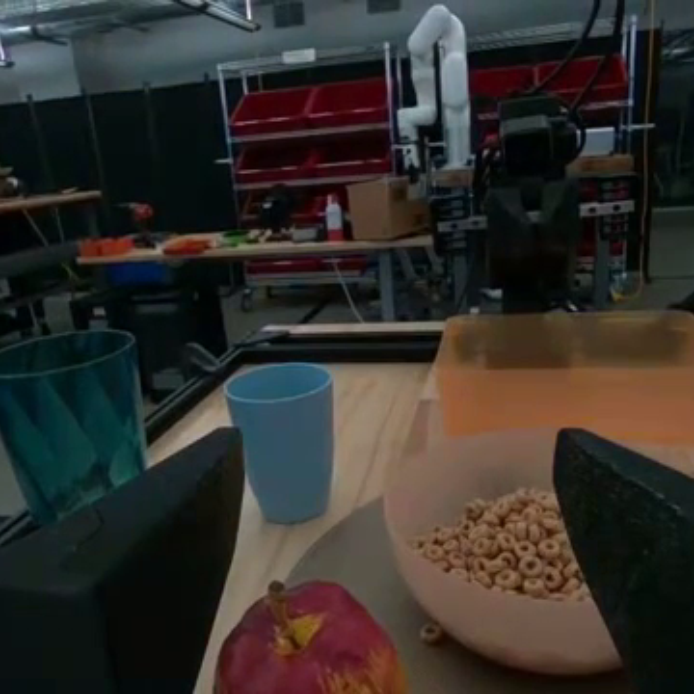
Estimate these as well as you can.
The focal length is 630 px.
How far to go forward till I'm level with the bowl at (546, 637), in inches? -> About 4.3 inches.
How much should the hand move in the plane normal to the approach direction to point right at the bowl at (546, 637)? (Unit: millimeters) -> Shift 71 millimeters right and 148 millimeters down.
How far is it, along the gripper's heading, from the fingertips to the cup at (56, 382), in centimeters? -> 21.5 centimeters.
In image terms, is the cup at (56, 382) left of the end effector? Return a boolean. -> True
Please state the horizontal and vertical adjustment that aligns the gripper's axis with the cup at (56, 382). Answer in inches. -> Move 6.8 inches left and 3.0 inches down.
